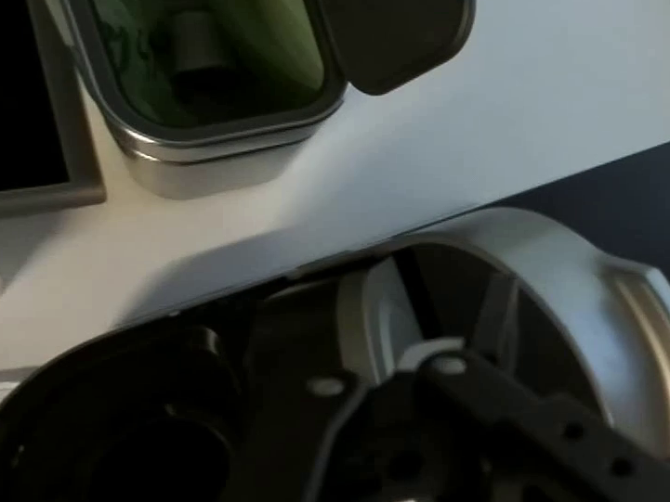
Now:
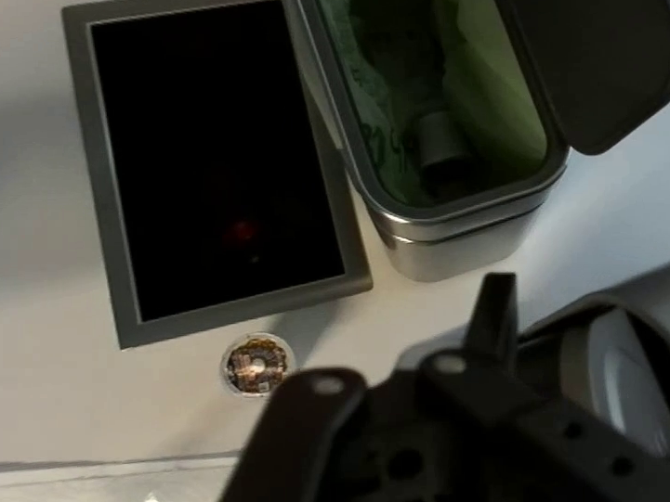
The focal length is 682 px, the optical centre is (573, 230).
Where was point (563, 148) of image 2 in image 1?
[341, 82]
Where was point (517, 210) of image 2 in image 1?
[286, 139]
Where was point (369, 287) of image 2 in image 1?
[101, 199]
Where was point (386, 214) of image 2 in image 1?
[128, 131]
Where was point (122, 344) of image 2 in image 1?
out of view
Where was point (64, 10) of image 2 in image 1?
out of view
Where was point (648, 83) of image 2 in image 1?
[434, 34]
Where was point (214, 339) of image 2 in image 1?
out of view
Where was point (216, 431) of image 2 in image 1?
out of view
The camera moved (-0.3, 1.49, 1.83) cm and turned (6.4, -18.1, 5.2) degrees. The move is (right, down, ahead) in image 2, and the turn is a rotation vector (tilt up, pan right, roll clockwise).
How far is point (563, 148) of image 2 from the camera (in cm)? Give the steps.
Match in image 1: (341, 82)
Lens distortion: small
Without the rotation = (341, 82) rotated by (-6.4, 18.1, -5.2) degrees = (558, 177)
Shift in y = 177 - 148 = 29 px
Pixels from centre = 177 - 230 = -53 px
Depth = (focal length * move down - pixels from centre * move ahead) / shift = (682 * 1.49 - (-53) * 1.83) / 29 = (1016.18 - (-96.99)) / 29 = 1113.17 / 29 = 38.4 cm
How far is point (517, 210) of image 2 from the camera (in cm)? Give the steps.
Match in image 1: (286, 139)
Lens distortion: small
Without the rotation = (286, 139) rotated by (-6.4, 18.1, -5.2) degrees = (515, 235)
Shift in y = 235 - 210 = 25 px
Pixels from centre = 235 - 230 = 5 px
Depth = (focal length * move down - pixels from centre * move ahead) / shift = (682 * 1.49 - 5 * 1.83) / 25 = (1016.18 - 9.15) / 25 = 1007.03 / 25 = 40.3 cm
